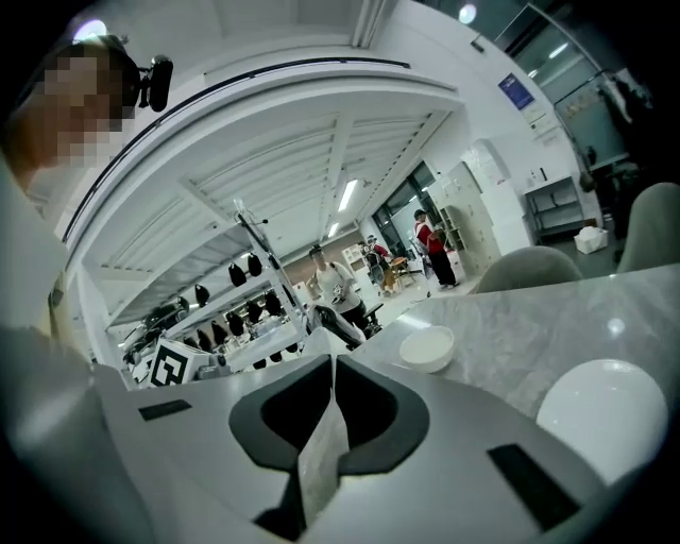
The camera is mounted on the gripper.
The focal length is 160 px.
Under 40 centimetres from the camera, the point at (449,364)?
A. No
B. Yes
B

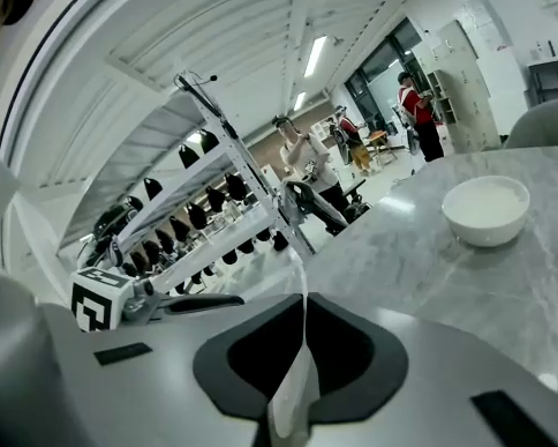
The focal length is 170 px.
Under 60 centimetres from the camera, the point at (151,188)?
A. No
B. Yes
A

